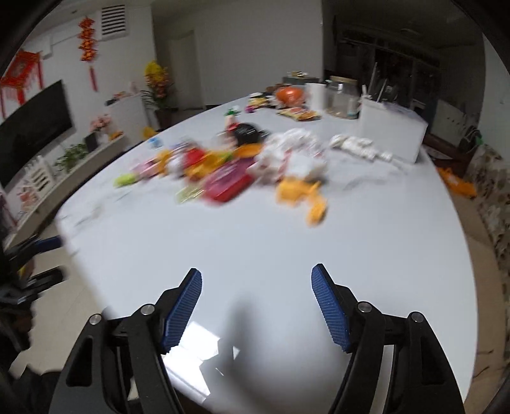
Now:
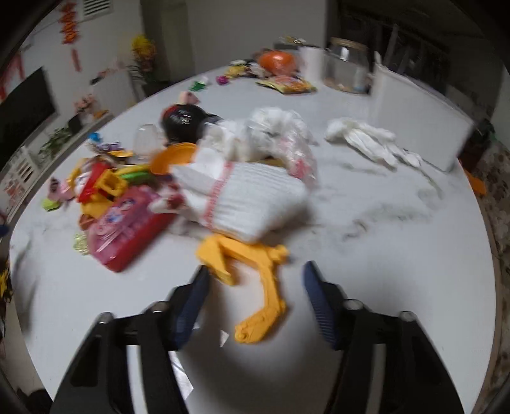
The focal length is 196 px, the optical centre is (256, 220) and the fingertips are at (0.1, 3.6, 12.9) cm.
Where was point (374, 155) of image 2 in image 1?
[359, 154]
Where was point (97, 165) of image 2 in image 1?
[193, 150]
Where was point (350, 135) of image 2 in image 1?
[343, 144]
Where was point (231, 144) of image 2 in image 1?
[284, 144]
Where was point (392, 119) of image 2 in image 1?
[371, 132]
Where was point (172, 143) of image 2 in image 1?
[243, 144]
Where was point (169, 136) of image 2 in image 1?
[238, 140]
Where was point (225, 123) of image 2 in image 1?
[275, 134]
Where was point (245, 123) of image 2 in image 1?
[288, 135]
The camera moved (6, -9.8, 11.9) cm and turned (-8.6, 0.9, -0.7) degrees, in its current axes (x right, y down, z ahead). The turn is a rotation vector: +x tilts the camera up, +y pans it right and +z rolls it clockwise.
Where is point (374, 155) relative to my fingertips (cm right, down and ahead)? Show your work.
Match in image 1: (359, 154)
Lens distortion: too large to triangulate
Depth ≈ 18.3 cm
Right of the camera ≈ 13.3 cm
Down from the camera ≈ -7.3 cm
From the fingertips = (right, down, depth) - fingertips = (13.3, -7.3, 18.3) - (0.1, 3.6, 12.9) = (13.2, -10.9, 5.4) cm
Between the fingers? no
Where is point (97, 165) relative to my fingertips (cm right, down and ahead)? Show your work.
Match in image 1: (193, 150)
Lens distortion: too large to triangulate
Depth ≈ 14.7 cm
Right of the camera ≈ -16.5 cm
Down from the camera ≈ -5.7 cm
From the fingertips = (right, down, depth) - fingertips = (-16.5, -5.7, 14.7) - (0.1, 3.6, 12.9) = (-16.6, -9.3, 1.8) cm
Between the fingers? no
